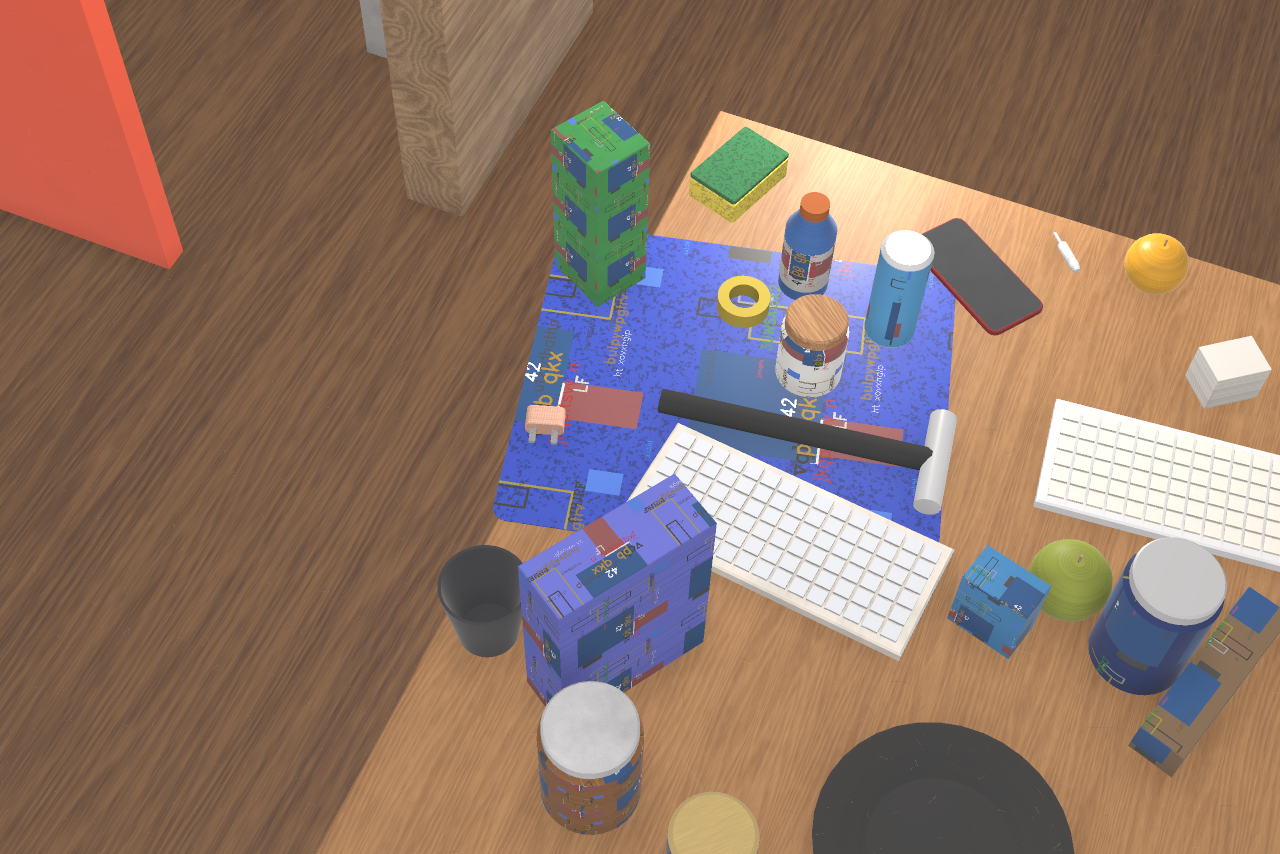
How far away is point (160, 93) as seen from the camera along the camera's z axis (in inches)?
123.16

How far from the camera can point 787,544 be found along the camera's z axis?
159.6 centimetres

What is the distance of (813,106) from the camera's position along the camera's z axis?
10.317ft

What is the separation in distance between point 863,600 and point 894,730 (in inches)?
5.18

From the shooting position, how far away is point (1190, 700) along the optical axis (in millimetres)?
1485

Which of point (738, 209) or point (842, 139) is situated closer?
point (738, 209)

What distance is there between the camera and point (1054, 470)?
164.9 centimetres

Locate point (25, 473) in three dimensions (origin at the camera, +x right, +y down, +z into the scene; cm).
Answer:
(-97.8, 7.4, 264.9)

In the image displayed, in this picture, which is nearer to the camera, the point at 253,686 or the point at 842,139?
the point at 253,686

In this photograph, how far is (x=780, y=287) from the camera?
70.49 inches

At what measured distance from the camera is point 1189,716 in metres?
1.476

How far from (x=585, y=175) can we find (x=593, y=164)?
2.0 cm

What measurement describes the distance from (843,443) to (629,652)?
340 millimetres

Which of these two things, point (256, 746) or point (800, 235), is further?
point (256, 746)

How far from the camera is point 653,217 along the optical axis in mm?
2980

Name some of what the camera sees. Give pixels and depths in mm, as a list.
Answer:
- cup (482, 598): 1560 mm

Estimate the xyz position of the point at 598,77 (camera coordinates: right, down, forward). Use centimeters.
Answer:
(-7.9, -66.7, 317.6)

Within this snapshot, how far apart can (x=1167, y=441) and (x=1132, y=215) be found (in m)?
1.438
